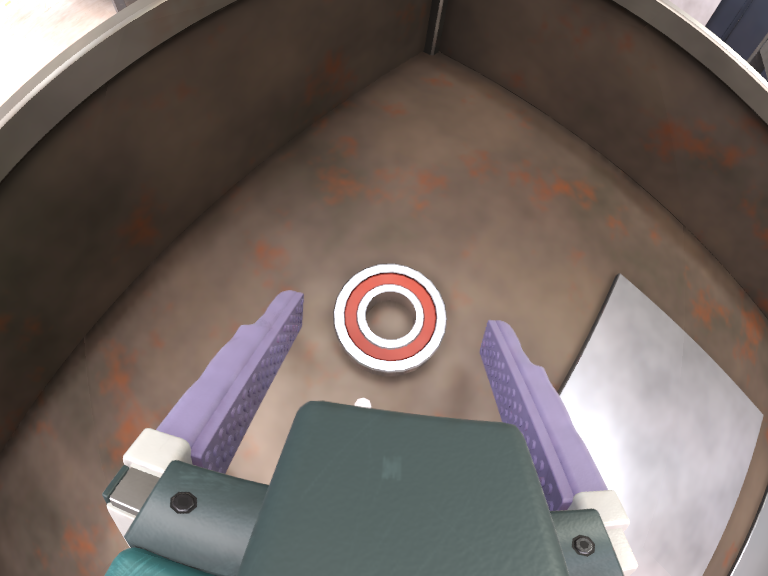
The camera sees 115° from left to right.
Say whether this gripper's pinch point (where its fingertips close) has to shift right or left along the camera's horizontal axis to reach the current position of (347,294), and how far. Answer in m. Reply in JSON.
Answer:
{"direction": "left", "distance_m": 0.024}

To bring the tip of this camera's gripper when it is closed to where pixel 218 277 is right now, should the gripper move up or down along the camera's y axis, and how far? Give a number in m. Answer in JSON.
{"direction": "up", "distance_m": 0.022}

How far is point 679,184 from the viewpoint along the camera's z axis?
0.241 m

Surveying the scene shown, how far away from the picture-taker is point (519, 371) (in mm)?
125

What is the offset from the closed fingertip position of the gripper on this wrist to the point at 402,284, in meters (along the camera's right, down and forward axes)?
(0.006, -0.018, 0.045)

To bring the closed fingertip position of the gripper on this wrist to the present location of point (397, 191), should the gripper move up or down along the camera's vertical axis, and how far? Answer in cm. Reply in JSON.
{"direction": "up", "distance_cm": 8.1}

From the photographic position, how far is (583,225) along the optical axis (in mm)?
254

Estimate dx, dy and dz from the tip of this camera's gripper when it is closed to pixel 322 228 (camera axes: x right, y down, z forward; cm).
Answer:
(-4.4, -5.4, 7.2)

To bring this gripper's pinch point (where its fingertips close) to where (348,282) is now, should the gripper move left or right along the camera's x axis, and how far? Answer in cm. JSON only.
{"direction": "left", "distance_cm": 2.4}

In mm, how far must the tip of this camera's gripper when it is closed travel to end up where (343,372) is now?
57

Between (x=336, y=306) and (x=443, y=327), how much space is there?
0.059 metres

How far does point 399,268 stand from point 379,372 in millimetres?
59

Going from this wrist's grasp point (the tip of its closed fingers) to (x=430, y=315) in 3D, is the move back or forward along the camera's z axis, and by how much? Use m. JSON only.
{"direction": "forward", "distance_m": 0.039}

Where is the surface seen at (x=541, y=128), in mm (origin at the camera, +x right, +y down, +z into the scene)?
(134, -135, 288)

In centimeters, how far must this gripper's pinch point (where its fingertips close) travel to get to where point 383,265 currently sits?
5.5

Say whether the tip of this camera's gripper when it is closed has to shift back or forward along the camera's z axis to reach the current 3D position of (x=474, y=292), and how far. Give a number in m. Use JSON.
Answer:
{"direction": "forward", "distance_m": 0.062}

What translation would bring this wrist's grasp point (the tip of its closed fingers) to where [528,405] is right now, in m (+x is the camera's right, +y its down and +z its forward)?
(0.039, 0.020, -0.061)

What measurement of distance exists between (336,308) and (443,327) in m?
0.058

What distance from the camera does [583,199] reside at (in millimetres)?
263

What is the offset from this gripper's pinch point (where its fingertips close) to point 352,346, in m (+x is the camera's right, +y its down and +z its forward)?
(-0.021, 0.015, 0.030)
